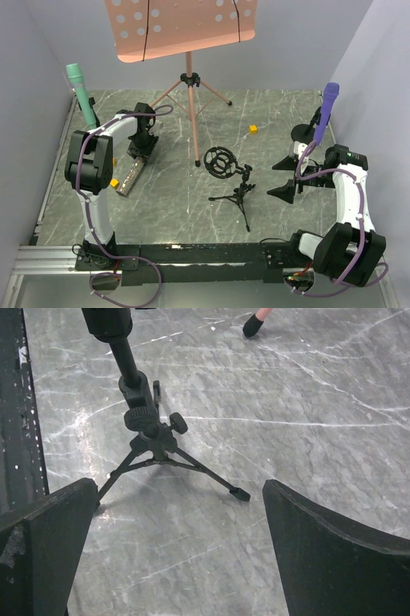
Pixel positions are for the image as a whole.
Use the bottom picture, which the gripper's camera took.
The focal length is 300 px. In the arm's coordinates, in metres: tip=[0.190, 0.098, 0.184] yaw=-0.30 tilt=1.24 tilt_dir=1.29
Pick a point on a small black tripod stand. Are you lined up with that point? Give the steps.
Small black tripod stand: at (148, 424)
Spot straight below the gripper: (191, 529)
Error right in the picture: about -0.023 m
Error up in the picture: about 0.050 m
Picture right, in the arm's axes = (cos(yaw), sin(yaw)) = (cos(-0.30), sin(-0.30)) = (0.955, -0.296)
Picture up, in the arm's axes = (-sin(yaw), cos(yaw)) = (0.296, 0.955)
Move = error right * picture right + error up * picture up = -0.023 * (0.955, -0.296) + 0.050 * (0.296, 0.955) = (-0.007, 0.055) m
New position = tip + move = (0.190, 0.098) + (-0.007, 0.055) = (0.183, 0.153) m
Distance to move = sqrt((-0.007)^2 + 0.055^2) = 0.055 m
Lined up (within 0.02 m)? 0.055 >= 0.02, so no
